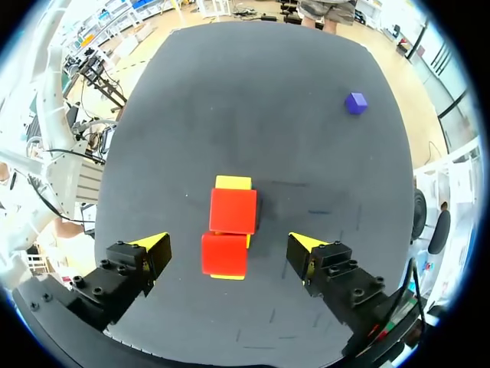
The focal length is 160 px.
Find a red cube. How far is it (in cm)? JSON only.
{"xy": [233, 206], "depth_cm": 10.7}
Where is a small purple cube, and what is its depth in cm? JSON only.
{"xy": [356, 103], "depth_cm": 20.4}
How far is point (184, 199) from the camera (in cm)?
23.4
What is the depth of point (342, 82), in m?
0.240
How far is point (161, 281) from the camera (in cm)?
21.2
